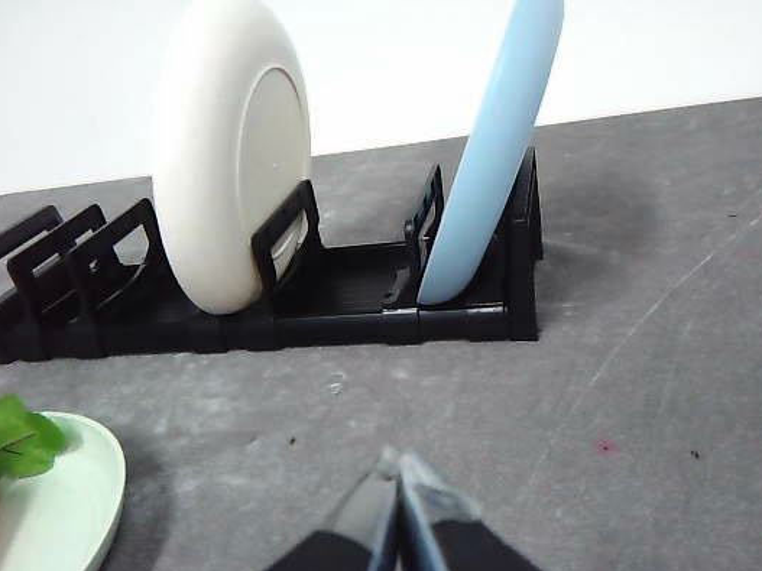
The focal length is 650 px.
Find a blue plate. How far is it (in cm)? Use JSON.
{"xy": [502, 130], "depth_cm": 29.1}
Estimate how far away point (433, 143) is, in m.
0.744
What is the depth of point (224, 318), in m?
0.428
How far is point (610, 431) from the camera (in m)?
0.306
